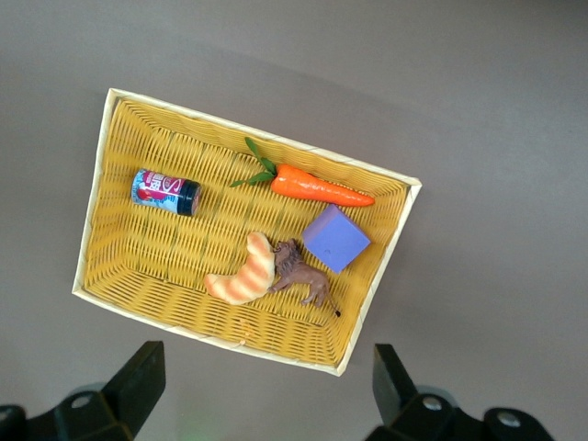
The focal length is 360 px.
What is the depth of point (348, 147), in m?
0.487
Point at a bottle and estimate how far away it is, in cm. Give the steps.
Position in the image: (176, 195)
Opposite edges: (132, 184), (199, 201)
Size in the image = sqrt((199 - 132)^2 + (201 - 184)^2) = 69 px
True size ≈ 8.5 cm
Distance = focal length * true size / size in the image = 360 * 8.5 / 69 = 44.3 cm
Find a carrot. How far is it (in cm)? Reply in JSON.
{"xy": [290, 181], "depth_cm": 46.0}
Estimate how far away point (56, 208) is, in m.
0.508
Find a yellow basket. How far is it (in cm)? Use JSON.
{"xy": [145, 256], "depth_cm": 52.1}
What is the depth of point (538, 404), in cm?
57.9
